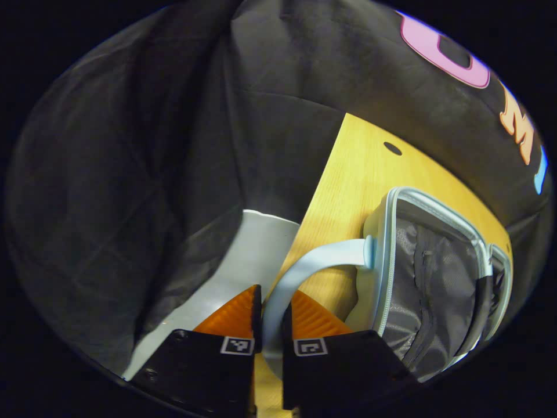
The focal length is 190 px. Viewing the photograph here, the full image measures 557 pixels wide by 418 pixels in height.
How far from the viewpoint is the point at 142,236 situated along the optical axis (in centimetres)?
34.0

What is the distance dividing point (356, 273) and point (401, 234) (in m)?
0.074

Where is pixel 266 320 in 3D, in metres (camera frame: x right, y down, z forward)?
(-0.007, 0.075, 0.092)

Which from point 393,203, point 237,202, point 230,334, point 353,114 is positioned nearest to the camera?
point 230,334

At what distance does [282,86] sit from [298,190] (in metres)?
0.430

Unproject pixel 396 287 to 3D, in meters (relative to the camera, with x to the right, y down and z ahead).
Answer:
(0.110, 0.081, 0.133)

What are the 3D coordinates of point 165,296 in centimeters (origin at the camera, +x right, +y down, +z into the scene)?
(-36.9, 32.1, 46.0)

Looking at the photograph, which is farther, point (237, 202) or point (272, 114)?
point (237, 202)

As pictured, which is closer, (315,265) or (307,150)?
(315,265)

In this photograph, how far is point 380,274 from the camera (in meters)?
0.105

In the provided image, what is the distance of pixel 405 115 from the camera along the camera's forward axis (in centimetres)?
35.7

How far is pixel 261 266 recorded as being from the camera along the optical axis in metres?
0.706

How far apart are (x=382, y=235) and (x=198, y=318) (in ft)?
2.286

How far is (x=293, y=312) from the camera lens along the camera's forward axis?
9.3 cm

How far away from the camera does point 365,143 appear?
33.7 cm

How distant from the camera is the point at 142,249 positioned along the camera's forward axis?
34.5 centimetres

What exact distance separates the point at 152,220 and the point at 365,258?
0.439m

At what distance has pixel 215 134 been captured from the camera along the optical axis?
0.467 meters

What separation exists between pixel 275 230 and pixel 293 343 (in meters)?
0.756

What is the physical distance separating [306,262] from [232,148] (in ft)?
1.784

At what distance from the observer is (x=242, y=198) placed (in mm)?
746

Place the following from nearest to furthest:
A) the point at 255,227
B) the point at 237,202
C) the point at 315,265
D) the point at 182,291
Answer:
the point at 315,265 < the point at 182,291 < the point at 237,202 < the point at 255,227

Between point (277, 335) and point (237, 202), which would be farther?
point (237, 202)
